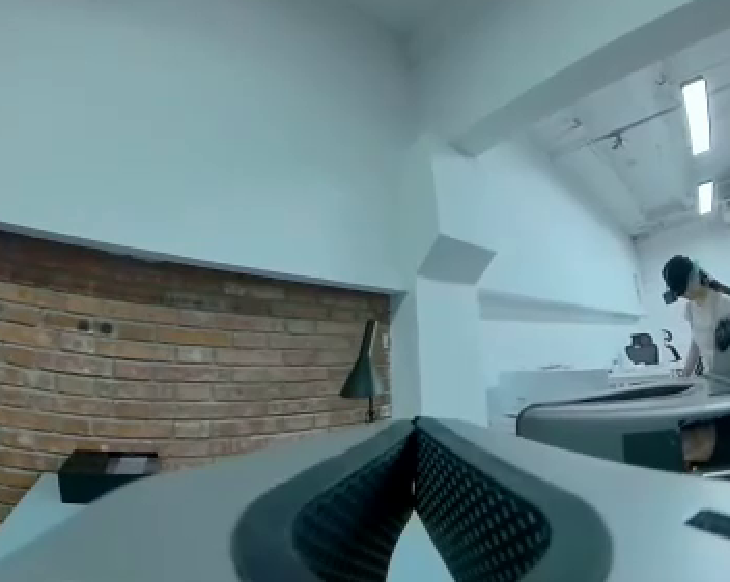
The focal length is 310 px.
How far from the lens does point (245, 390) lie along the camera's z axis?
1.001m

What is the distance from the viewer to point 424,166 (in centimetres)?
127.5

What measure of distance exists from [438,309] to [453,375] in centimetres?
28.8

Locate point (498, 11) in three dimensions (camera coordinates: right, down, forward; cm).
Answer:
(59.9, -135.7, 107.4)

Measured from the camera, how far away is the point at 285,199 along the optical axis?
1058mm

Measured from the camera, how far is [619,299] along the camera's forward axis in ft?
10.451

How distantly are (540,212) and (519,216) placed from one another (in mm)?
427

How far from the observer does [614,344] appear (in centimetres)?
322.3

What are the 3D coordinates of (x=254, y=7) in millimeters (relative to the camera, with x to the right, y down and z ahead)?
(-554, -1253, 1075)

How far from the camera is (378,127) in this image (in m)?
1.380

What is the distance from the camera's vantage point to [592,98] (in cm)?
189.3

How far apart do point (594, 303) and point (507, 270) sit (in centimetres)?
164.6

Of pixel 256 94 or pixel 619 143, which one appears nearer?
pixel 256 94

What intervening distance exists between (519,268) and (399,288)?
104.0 cm

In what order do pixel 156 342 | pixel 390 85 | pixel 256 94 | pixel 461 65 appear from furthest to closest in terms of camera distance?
pixel 390 85 > pixel 461 65 > pixel 256 94 > pixel 156 342

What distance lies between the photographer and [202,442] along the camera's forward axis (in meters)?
0.894

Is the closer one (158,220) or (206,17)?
(158,220)

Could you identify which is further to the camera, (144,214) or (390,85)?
(390,85)

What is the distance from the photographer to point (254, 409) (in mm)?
1005

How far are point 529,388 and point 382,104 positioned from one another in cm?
164.1

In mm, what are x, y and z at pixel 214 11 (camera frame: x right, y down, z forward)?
(-674, -1128, 970)

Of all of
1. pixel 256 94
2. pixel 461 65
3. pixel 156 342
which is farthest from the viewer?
pixel 461 65

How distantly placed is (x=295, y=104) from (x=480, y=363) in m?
1.378
